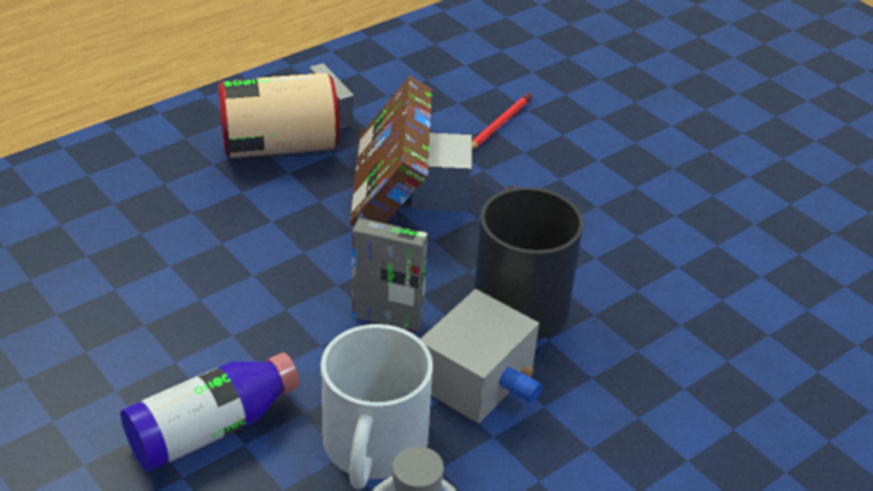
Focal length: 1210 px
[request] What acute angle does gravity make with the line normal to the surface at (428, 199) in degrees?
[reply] 90
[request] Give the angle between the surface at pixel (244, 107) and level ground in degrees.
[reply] 38
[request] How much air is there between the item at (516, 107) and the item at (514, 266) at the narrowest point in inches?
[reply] 5.9
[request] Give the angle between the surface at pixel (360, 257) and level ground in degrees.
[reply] 90
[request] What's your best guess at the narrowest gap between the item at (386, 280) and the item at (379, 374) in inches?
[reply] 3.0
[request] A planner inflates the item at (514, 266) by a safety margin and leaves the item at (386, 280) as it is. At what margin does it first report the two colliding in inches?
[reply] 1.8
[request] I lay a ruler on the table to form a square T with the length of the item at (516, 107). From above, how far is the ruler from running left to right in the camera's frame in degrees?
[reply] 32
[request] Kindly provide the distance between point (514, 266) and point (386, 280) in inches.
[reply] 4.2
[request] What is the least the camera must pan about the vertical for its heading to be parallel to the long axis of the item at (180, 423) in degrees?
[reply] 53
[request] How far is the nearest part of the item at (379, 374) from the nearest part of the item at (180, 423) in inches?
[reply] 1.1
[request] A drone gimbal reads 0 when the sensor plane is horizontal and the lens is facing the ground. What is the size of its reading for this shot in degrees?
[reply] 49
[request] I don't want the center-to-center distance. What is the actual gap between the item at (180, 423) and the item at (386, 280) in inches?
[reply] 3.6
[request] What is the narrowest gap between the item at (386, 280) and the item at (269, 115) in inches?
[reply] 7.9
